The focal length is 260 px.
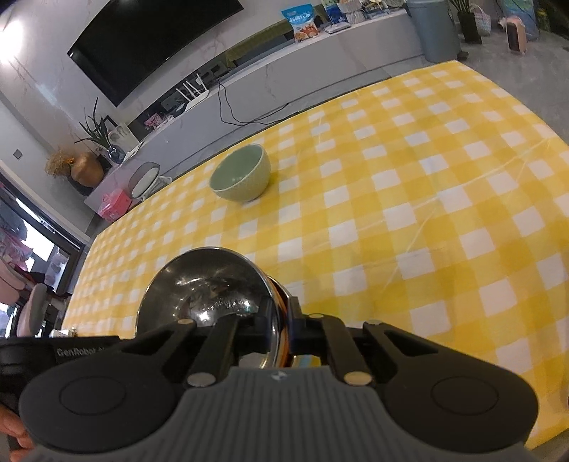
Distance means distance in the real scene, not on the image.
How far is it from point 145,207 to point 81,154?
215.0 centimetres

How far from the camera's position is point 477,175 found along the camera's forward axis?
222 millimetres

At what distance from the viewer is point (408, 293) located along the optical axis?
206 mm

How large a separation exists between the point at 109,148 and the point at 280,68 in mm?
1528

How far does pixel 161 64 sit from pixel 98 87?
1.884ft

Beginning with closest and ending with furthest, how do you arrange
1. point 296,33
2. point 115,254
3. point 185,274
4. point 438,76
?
point 185,274 → point 438,76 → point 115,254 → point 296,33

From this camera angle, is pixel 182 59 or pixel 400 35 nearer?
pixel 400 35

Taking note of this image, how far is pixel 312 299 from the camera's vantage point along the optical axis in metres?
0.25

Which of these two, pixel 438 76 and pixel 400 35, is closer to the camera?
pixel 438 76

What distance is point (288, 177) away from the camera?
37.9 cm

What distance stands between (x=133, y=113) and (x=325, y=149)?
204.9cm

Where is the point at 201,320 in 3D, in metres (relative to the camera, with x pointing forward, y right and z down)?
(0.175, -0.055, 0.056)

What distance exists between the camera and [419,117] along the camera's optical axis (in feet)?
1.02

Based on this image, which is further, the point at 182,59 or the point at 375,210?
the point at 182,59

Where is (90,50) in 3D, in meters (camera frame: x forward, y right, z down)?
(1.150, -1.340, -1.343)

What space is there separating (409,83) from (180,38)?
1576 millimetres

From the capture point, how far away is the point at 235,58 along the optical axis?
1.48 metres

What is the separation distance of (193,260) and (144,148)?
6.414 ft

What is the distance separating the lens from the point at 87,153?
1911mm

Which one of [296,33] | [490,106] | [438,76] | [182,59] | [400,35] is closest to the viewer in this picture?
[490,106]

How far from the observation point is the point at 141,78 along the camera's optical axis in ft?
4.71

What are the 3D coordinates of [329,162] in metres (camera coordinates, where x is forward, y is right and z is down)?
(0.351, 0.069, -0.105)

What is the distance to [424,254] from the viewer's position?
0.22 meters
